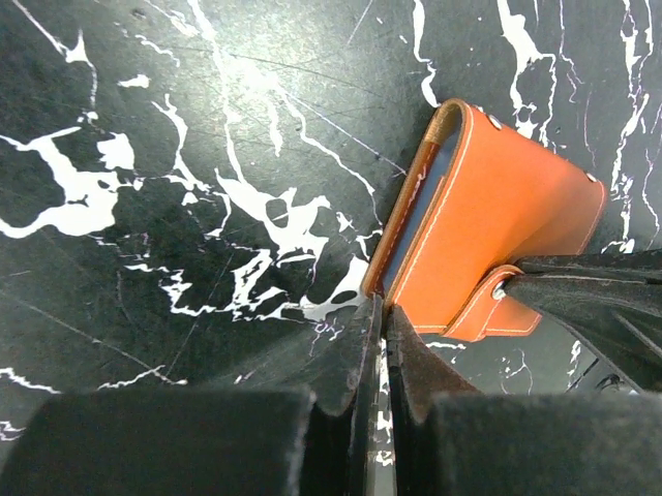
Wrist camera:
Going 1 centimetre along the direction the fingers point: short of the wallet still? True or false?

true

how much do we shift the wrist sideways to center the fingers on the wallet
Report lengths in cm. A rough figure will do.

For the wallet: 4 centimetres to the right.

